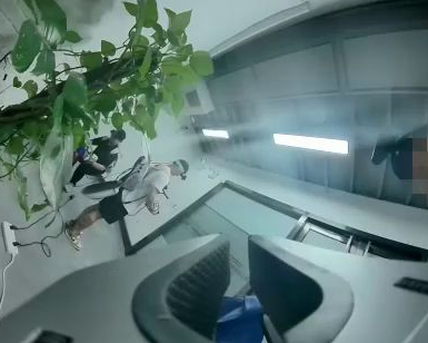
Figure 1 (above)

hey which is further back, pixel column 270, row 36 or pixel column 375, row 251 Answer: pixel column 270, row 36
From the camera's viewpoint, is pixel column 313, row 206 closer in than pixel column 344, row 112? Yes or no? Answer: No
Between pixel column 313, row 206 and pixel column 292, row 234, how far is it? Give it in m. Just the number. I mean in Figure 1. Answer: 0.68
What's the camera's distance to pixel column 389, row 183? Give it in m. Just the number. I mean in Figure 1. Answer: 1.75
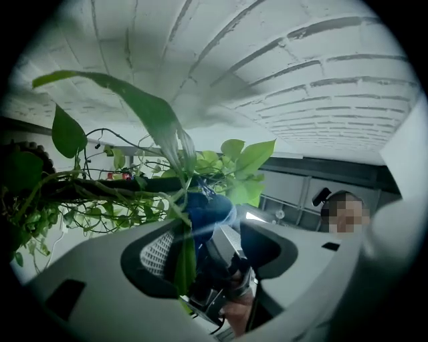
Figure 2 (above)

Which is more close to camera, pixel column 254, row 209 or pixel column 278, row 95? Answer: pixel column 278, row 95
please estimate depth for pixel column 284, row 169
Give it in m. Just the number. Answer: 2.05
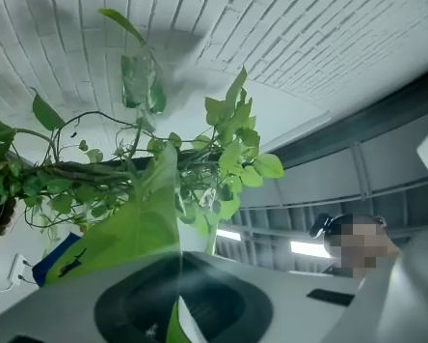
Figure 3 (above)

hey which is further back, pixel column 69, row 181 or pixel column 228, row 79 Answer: pixel column 228, row 79
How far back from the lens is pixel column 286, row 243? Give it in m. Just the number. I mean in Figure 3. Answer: 2.81
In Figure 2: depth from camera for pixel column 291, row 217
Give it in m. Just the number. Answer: 1.93
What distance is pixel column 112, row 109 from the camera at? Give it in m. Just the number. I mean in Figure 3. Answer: 0.58
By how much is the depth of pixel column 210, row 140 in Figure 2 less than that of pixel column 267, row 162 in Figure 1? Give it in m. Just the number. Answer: 2.79
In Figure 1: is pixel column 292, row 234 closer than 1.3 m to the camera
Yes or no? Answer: No
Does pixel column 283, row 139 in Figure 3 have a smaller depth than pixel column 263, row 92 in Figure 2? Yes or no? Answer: No
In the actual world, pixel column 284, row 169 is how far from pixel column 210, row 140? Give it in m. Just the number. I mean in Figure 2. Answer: 1.99
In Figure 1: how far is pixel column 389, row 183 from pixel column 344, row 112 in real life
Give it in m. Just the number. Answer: 1.35
